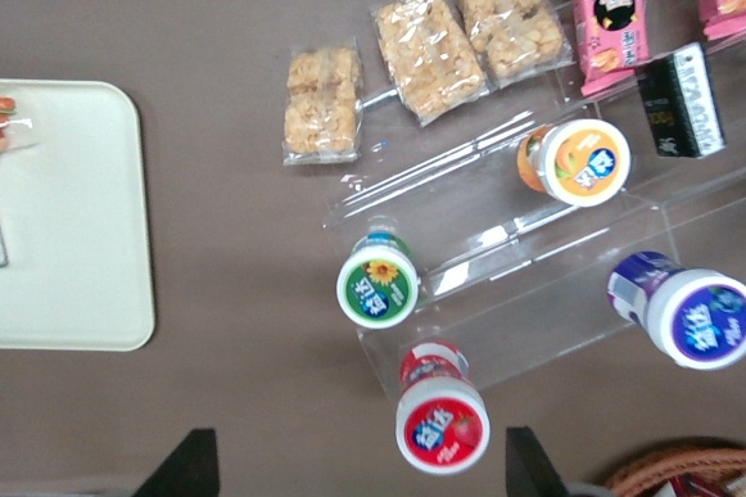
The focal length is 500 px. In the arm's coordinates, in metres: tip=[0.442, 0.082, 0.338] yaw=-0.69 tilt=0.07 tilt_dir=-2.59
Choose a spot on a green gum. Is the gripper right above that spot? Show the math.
Green gum: pixel (380, 288)
Going straight down, the gripper lands at: (390, 289)
Offset right in the picture ~ -0.007 m
Offset up in the picture ~ 0.001 m
Picture right, in the arm's axes = (cos(yaw), sin(yaw)) = (cos(-0.69), sin(-0.69)) = (0.771, -0.637)
Picture up, in the arm's axes = (-sin(yaw), cos(yaw)) = (0.637, 0.771)
Move = offset right * picture right + offset up * picture up = -0.007 * (0.771, -0.637) + 0.001 * (0.637, 0.771) = (-0.005, 0.005) m
New position = tip + move = (0.442, 0.082) + (-0.005, 0.005) = (0.437, 0.087) m
Distance to move = sqrt((-0.005)**2 + 0.005**2) = 0.007 m
Lined up (within 0.02 m)? 0.007 < 0.02, so yes
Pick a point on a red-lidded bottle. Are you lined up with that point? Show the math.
Red-lidded bottle: pixel (443, 423)
Going straight down, the gripper lands at: (390, 289)
Offset right in the picture ~ 0.031 m
Offset up in the picture ~ -0.065 m
Picture right, in the arm's axes = (cos(yaw), sin(yaw)) = (cos(-0.69), sin(-0.69)) = (0.771, -0.637)
Picture up, in the arm's axes = (-sin(yaw), cos(yaw)) = (0.637, 0.771)
Move = offset right * picture right + offset up * picture up = 0.031 * (0.771, -0.637) + (-0.065) * (0.637, 0.771) = (-0.018, -0.070) m
New position = tip + move = (0.442, 0.082) + (-0.018, -0.070) = (0.424, 0.012) m
Distance to move = sqrt((-0.018)**2 + (-0.070)**2) = 0.072 m
Lined up (within 0.02 m)? 0.072 >= 0.02, so no
